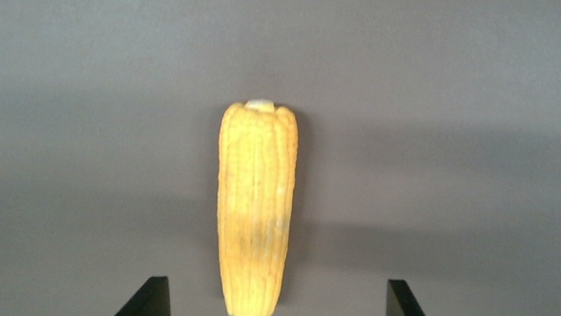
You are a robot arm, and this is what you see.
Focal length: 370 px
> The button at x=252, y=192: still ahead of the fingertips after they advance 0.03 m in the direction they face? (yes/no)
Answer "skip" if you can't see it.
skip
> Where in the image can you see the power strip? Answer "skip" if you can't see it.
skip
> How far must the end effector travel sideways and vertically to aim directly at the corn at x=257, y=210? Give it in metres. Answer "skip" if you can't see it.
0.019 m to the left and 0.016 m up
